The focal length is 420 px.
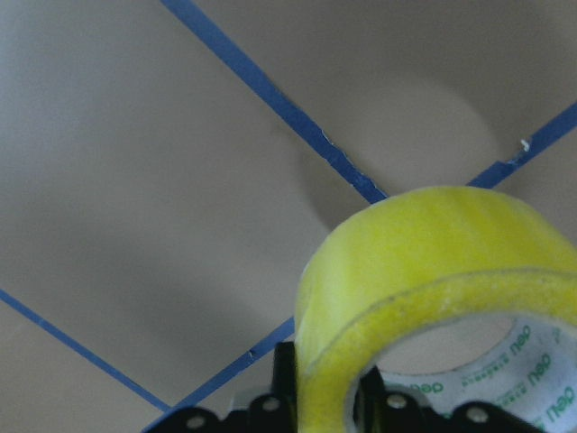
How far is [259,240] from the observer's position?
240 millimetres

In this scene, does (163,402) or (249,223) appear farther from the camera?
(163,402)

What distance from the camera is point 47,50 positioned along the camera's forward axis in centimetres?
20.5

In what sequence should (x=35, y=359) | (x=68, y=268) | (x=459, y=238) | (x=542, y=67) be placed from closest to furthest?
(x=459, y=238) → (x=542, y=67) → (x=68, y=268) → (x=35, y=359)

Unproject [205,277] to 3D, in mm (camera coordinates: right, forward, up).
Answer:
(-52, 259, -37)

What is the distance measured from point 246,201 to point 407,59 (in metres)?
0.11

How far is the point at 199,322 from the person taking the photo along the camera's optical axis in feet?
0.91

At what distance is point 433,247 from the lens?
121mm

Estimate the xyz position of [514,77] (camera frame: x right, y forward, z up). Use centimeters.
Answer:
(9.8, 18.1, 6.1)

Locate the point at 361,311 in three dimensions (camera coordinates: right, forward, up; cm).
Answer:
(2.0, 11.7, -2.6)

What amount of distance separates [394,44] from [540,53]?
6.1 cm

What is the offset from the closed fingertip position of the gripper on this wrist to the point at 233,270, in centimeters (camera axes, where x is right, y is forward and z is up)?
(-4.6, 9.2, 2.6)

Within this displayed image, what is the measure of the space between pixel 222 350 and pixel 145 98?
17.1cm

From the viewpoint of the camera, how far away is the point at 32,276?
27.9 centimetres

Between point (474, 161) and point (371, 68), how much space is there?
0.220 ft

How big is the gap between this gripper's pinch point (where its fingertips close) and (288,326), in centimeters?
10.9

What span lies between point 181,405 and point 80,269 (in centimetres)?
13.3

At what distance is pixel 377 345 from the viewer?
4.64 inches

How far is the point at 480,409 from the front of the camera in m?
0.10

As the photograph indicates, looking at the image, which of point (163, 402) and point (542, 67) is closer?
point (542, 67)

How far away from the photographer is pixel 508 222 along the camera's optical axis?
132 mm

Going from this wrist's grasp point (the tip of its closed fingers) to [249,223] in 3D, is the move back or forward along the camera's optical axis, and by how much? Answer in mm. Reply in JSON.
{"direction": "forward", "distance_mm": 75}

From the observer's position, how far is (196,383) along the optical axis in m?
0.31

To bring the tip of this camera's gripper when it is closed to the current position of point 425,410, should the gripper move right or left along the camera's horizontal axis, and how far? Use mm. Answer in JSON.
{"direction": "right", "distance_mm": 24}

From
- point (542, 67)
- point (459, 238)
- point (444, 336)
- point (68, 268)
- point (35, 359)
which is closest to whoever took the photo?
point (459, 238)

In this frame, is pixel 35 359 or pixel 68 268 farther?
pixel 35 359

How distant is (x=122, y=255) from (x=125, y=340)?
0.240 feet
